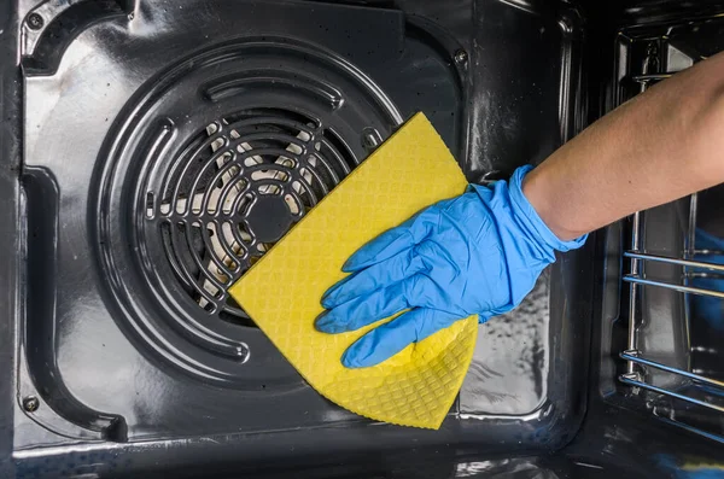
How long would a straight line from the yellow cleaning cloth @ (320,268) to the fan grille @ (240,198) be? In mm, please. 88
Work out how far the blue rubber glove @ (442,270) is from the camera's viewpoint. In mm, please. 824
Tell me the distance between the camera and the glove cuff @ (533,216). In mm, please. 812
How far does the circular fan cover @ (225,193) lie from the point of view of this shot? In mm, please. 847
